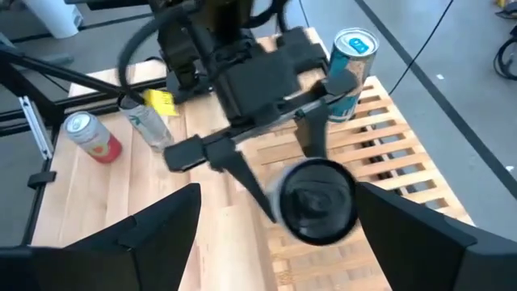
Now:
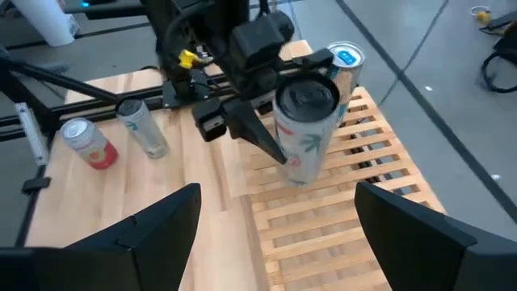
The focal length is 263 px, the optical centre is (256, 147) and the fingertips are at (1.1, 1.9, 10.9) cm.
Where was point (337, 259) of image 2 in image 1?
[347, 259]
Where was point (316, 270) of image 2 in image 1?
[326, 270]
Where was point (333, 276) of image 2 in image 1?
[344, 276]
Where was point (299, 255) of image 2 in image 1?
[308, 254]
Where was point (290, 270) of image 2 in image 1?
[299, 269]
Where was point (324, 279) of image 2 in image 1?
[334, 279]
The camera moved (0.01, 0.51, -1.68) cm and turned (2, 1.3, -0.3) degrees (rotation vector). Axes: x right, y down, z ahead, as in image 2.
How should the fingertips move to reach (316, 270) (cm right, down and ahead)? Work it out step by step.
In image 1: (326, 270)
Lens distortion: small
With the camera's turn undone = (326, 270) rotated by (-2, -1.3, 0.3) degrees = (320, 281)
Parallax in y = 281 - 270 = 11 px
Pixels from centre = 281 - 147 = 134 px
Depth = (focal length × move down - pixels from centre × move ahead) / parallax = (263 × 0.51 - 134 × (-1.68)) / 11 = (134.13 - (-225.12)) / 11 = 359.25 / 11 = 32.7 cm
Right of the camera = (x - centre x) × depth / focal length = (316 - 256) × 32.7 / 263 = 7.5 cm
Down from the camera = (y - centre y) × depth / focal length = (270 - 147) × 32.7 / 263 = 15.3 cm
From the fingertips = (right, down, depth) - fingertips = (7.5, 15.3, 32.7) - (1.1, 1.9, 10.9) = (6.4, 13.4, 21.8) cm
Between the fingers? no
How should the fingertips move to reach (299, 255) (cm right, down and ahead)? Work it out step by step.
In image 1: (308, 254)
Lens distortion: small
With the camera's turn undone = (308, 254) rotated by (-2, -1.3, 0.3) degrees = (302, 265)
Parallax in y = 265 - 255 = 10 px
Pixels from centre = 265 - 147 = 118 px
Depth = (focal length × move down - pixels from centre × move ahead) / parallax = (263 × 0.51 - 118 × (-1.68)) / 10 = (134.13 - (-198.24)) / 10 = 332.37 / 10 = 33.2 cm
Right of the camera = (x - centre x) × depth / focal length = (299 - 256) × 33.2 / 263 = 5.4 cm
Down from the camera = (y - centre y) × depth / focal length = (255 - 147) × 33.2 / 263 = 13.6 cm
From the fingertips = (right, down, depth) - fingertips = (5.4, 13.6, 33.2) - (1.1, 1.9, 10.9) = (4.3, 11.7, 22.3) cm
Between the fingers? no
